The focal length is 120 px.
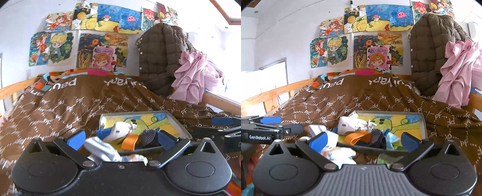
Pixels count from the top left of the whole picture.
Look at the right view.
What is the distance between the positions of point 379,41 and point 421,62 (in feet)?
1.753

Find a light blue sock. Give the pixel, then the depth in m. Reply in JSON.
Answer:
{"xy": [391, 138], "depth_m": 0.349}

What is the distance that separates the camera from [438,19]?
0.523m

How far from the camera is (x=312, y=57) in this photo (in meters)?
1.266

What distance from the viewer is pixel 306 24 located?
45.67 inches

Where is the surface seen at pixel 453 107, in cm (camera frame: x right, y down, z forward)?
(35.9, 3.3, 34.1)

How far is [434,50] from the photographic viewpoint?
1.981 feet

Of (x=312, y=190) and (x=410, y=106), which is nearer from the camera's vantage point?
(x=312, y=190)

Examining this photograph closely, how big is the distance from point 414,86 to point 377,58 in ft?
1.699

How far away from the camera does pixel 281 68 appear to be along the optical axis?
1.411 meters

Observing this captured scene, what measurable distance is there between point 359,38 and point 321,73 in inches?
23.43

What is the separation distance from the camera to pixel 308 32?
3.892 ft

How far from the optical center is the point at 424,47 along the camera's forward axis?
2.196 feet

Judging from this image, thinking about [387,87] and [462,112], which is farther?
[387,87]

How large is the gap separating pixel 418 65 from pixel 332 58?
2.962 ft

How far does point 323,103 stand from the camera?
66.1 cm

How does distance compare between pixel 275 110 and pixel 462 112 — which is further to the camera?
pixel 275 110

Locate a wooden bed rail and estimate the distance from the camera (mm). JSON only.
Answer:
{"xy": [269, 95], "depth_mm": 561}

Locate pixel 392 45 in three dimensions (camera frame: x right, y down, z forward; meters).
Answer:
(0.313, -0.537, 1.063)
